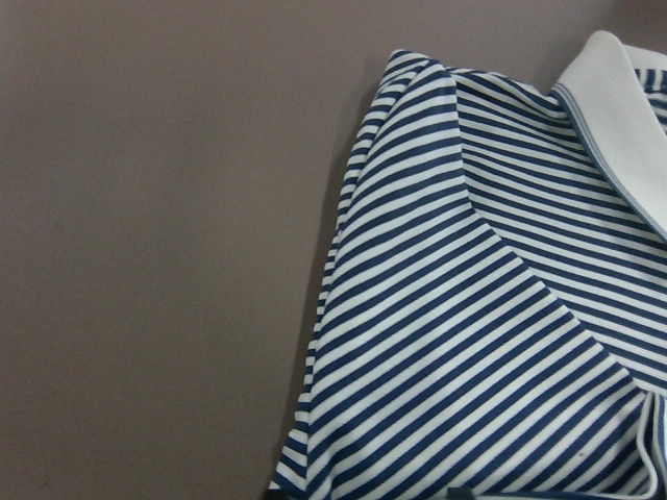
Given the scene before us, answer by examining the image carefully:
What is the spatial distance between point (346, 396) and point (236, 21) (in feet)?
0.59

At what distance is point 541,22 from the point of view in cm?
25.2

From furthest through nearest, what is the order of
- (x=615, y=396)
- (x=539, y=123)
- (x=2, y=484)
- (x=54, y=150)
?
(x=539, y=123)
(x=54, y=150)
(x=615, y=396)
(x=2, y=484)

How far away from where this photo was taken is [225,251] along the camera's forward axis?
18.9 cm

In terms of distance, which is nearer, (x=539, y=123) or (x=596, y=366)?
(x=596, y=366)

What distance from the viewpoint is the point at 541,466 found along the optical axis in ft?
0.53

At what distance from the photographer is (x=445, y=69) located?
20.3cm

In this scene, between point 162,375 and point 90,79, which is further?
point 90,79

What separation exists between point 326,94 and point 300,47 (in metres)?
0.03

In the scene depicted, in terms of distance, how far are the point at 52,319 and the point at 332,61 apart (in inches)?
6.33

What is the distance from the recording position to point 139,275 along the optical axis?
18.2 centimetres

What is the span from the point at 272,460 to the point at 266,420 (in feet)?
0.04

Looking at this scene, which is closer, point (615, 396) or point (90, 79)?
point (615, 396)

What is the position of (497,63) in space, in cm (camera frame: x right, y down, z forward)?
(8.1, -9.4, 23.9)

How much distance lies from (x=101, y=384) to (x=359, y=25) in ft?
0.64

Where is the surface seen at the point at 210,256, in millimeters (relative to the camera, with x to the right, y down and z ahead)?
(-48, 2, 188)

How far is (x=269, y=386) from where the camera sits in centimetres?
17.3

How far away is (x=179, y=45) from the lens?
0.727 feet

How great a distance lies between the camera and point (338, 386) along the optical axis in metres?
0.17

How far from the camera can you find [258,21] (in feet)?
0.76

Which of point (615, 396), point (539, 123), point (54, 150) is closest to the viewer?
point (615, 396)

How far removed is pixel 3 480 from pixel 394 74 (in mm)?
208

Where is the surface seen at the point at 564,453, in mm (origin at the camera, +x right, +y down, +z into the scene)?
(79, 69, 165)
